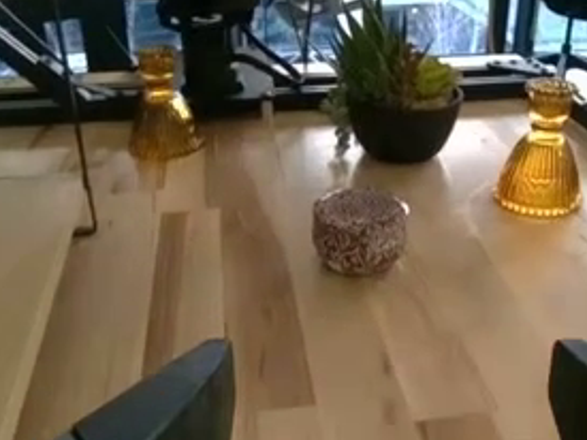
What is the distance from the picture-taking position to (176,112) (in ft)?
2.114

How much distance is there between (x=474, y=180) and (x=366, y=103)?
11.3 cm

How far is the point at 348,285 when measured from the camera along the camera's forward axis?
43.9 centimetres

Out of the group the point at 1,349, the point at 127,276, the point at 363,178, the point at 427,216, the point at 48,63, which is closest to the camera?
the point at 1,349

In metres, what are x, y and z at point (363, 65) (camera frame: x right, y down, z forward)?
(0.060, -0.129, 0.578)

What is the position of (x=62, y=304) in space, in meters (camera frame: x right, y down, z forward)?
(-0.140, 0.052, 0.431)

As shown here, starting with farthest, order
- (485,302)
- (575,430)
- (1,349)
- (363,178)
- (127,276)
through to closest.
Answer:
(363,178)
(127,276)
(485,302)
(1,349)
(575,430)

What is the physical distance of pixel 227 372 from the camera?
0.324 ft

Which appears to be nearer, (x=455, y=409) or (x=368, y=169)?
(x=455, y=409)

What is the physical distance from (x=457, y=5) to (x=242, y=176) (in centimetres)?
326.9

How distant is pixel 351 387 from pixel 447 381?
0.051 metres

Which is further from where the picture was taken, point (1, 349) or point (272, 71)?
point (272, 71)

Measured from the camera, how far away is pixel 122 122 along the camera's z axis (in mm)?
726

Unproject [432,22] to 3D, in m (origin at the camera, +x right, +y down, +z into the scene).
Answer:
(0.726, -1.021, 3.574)

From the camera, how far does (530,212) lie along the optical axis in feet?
1.688

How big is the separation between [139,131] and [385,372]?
37.8cm

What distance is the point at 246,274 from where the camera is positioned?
45.4 cm

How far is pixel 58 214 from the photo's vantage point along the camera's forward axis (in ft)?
1.447

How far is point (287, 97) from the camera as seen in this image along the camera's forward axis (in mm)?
745

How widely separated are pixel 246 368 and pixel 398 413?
3.36 inches

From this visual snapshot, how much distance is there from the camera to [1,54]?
0.699 metres

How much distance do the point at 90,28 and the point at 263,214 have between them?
798 millimetres

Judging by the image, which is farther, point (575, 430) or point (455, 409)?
point (455, 409)
